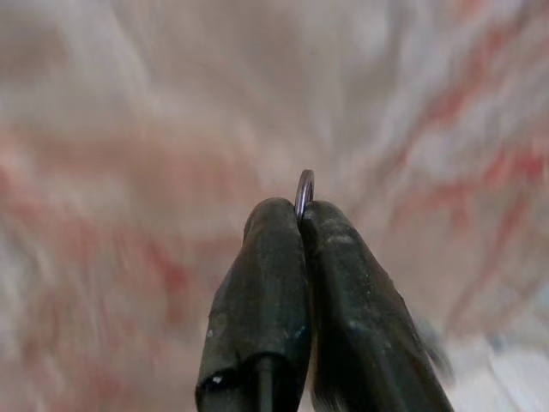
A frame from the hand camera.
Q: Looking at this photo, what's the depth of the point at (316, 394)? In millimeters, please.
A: ~62 mm
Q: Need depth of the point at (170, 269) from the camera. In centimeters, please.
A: ~27.3 cm
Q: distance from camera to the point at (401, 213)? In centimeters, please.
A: ~31.5 cm
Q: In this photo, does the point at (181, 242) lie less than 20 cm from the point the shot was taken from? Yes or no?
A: no
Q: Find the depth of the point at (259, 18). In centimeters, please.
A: ~17.3 cm
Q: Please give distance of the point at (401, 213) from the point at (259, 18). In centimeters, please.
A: ~21.6 cm
